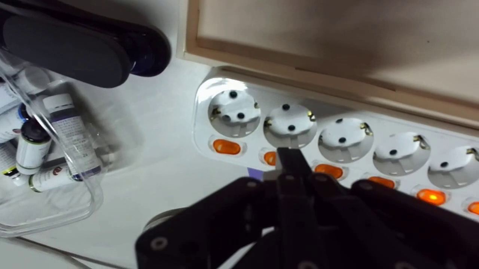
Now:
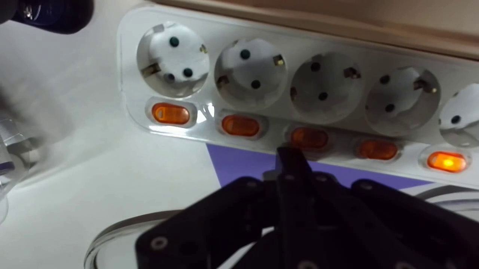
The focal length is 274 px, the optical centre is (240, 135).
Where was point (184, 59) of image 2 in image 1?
[239, 107]
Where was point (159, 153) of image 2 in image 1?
[208, 164]
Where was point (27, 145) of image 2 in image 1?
[107, 150]
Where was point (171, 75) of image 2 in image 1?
[227, 116]
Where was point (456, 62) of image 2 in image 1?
[445, 132]
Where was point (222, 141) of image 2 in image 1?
[261, 167]
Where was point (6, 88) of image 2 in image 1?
[96, 109]
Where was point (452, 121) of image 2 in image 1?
[441, 165]
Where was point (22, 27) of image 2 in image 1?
hidden
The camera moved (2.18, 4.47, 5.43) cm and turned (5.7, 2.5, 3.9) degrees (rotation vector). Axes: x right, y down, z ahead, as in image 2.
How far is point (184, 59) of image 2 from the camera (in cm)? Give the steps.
Same point in image 1: (239, 107)
Lens distortion: small
Corrected for the turn = (239, 107) rotated by (-5.7, -2.5, -3.9) degrees = (226, 135)
Parallax in y = 135 - 59 = 76 px
Pixels from centre = 135 - 135 = 0 px
Depth = (focal length * move down - pixels from centre * move ahead) / parallax = (274 * 4.47 - 0 * 5.43) / 76 = (1224.78 - 0) / 76 = 1224.78 / 76 = 16.1 cm
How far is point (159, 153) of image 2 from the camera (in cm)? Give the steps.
Same point in image 1: (208, 164)
Lens distortion: small
Corrected for the turn = (208, 164) rotated by (-5.7, -2.5, -3.9) degrees = (198, 195)
Parallax in y = 195 - 153 = 42 px
Pixels from centre = 195 - 135 = 60 px
Depth = (focal length * move down - pixels from centre * move ahead) / parallax = (274 * 4.47 - 60 * 5.43) / 42 = (1224.78 - 325.8) / 42 = 898.98 / 42 = 21.4 cm
